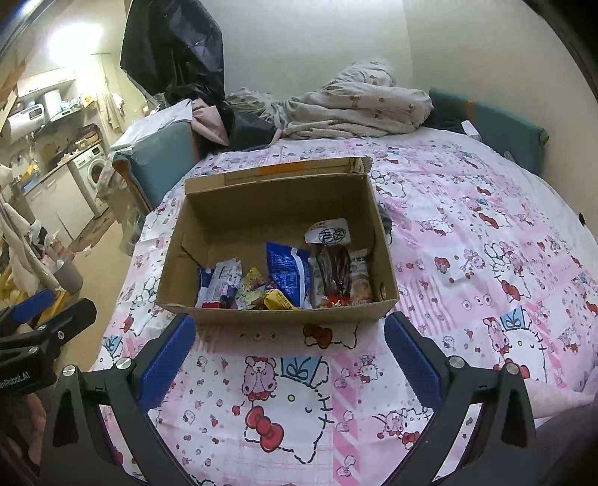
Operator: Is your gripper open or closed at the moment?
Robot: Your gripper is open.
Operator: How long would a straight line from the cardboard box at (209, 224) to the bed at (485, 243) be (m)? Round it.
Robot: ~0.52 metres
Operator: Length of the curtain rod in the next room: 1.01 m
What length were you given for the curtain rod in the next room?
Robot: 1.01 m
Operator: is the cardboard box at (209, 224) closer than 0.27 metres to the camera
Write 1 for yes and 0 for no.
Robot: 0
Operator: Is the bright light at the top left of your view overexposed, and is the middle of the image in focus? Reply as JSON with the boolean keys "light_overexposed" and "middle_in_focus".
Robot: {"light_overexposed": true, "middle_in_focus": true}
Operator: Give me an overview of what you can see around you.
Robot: You are facing a bed with a pink and white cartoon-print sheet, on which an open cardboard box holds several packaged items. Rumpled bedding and a black plastic-like sheet are at the far end of the bed. To the left, there is a cluttered kitchen area with white cabinets and a front-loading washing machine.
